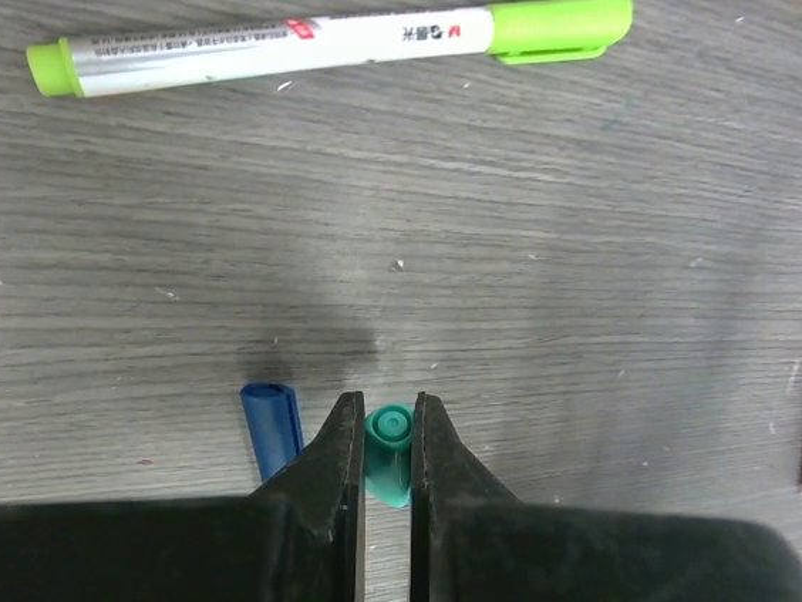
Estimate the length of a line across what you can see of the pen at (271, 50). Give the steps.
Real size: about 14.0 cm
Edge pixels: (31, 69), (631, 24)
Size in pixels = sqrt((631 - 31)^2 + (69 - 24)^2) = 602 px
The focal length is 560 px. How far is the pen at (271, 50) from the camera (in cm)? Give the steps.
Distance from the camera = focal length * real size / size in pixels = 560 * 14.0 / 602 = 13.0 cm
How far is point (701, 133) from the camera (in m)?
0.181
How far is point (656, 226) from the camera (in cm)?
18.8
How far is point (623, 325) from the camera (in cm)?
19.9
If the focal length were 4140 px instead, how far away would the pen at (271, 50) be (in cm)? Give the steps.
Distance from the camera = focal length * real size / size in pixels = 4140 * 14.0 / 602 = 96.3 cm
